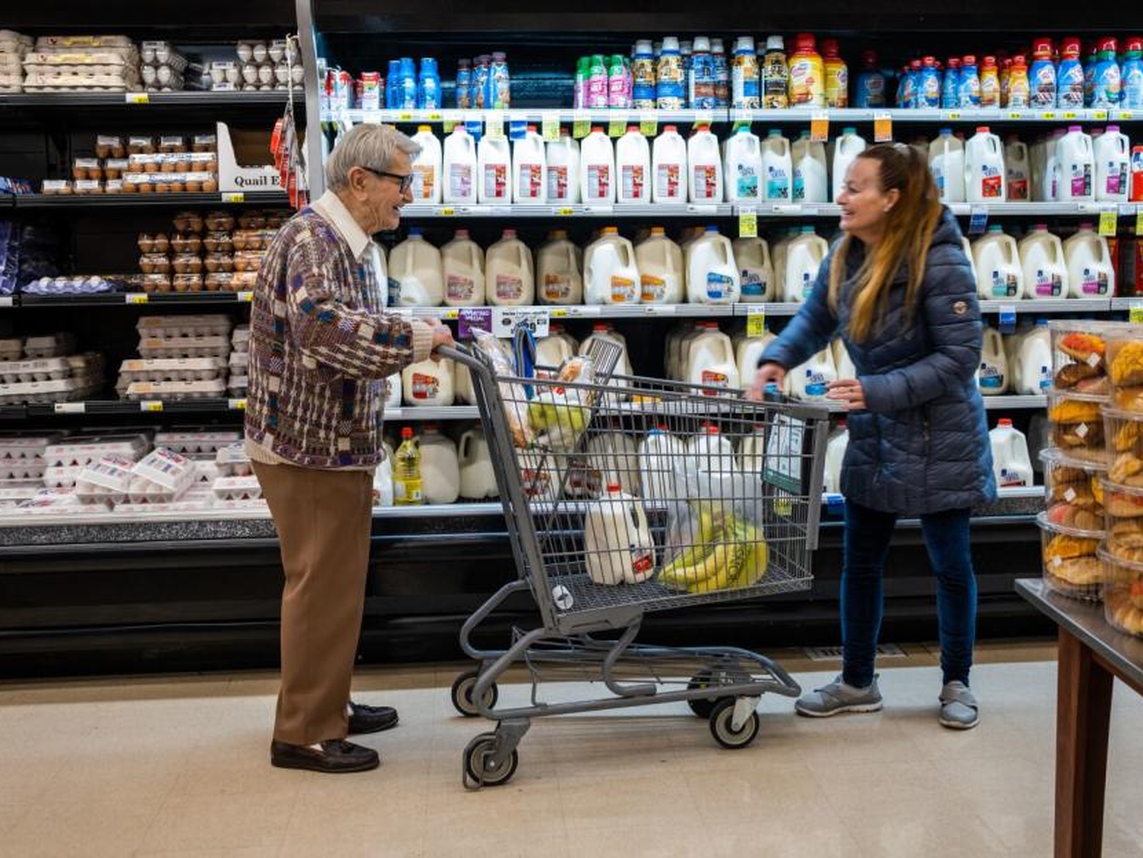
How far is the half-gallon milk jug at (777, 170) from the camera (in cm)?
434.8
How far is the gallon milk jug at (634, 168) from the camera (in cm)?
427.0
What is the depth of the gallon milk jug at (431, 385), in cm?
423.8
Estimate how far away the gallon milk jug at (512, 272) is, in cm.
432.8
